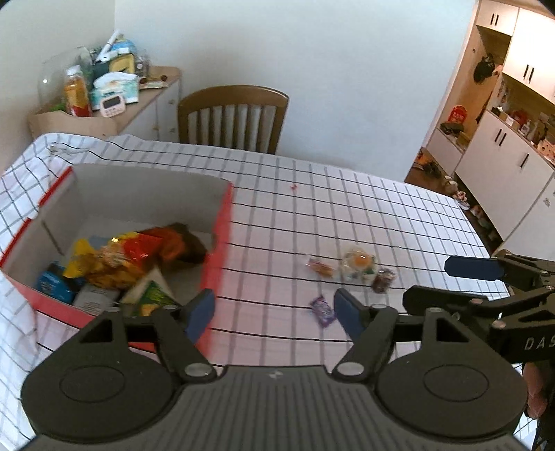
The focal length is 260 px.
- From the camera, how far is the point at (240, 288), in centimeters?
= 34.9
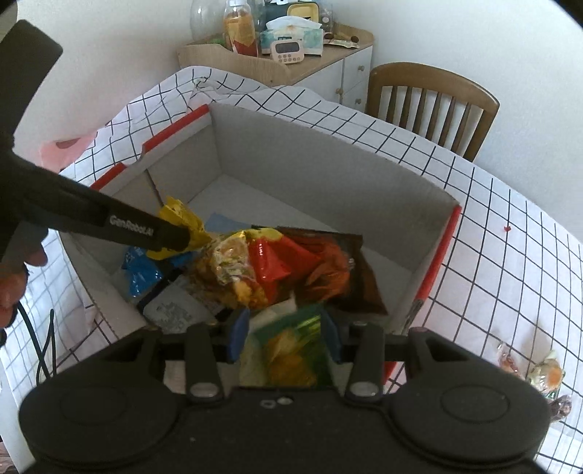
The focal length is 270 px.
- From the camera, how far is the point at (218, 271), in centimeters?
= 18.3
